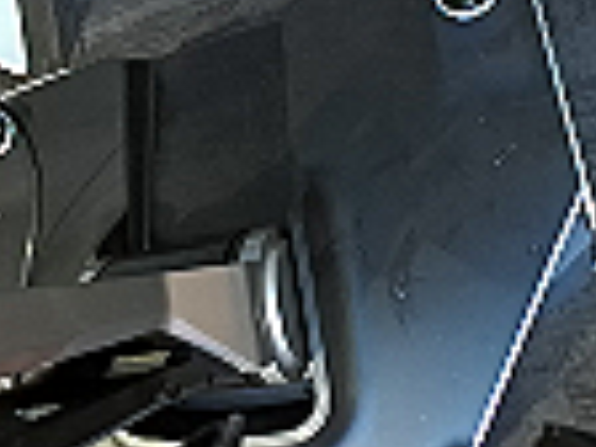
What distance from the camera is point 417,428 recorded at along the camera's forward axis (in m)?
0.374

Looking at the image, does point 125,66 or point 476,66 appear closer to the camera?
point 476,66

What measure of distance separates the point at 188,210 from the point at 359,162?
0.642 ft

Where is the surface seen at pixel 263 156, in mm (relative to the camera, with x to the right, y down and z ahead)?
(-36, -70, 491)

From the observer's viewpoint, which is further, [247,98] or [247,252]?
[247,98]

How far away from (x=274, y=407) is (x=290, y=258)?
0.468 ft

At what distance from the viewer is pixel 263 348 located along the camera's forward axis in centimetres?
33.5

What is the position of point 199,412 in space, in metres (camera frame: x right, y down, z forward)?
(-0.093, 0.180, 0.446)

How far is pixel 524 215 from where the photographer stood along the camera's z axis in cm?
37.2

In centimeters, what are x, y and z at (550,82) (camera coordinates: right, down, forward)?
(21.3, -11.9, 38.2)

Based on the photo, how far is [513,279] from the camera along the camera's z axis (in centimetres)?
36.7

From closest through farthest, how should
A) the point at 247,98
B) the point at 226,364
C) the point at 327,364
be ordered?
the point at 226,364 < the point at 327,364 < the point at 247,98

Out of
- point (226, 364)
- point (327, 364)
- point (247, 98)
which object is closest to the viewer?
point (226, 364)

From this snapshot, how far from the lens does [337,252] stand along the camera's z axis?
41.8cm

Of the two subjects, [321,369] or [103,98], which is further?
[103,98]

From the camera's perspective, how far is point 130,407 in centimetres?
23.5

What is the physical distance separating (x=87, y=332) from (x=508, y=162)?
337mm

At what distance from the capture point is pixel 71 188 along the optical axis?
530mm

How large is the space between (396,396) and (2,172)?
0.518m

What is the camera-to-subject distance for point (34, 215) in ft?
1.777

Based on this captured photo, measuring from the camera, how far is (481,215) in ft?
1.259

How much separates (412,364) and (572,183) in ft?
0.640

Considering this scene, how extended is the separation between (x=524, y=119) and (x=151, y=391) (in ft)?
1.144
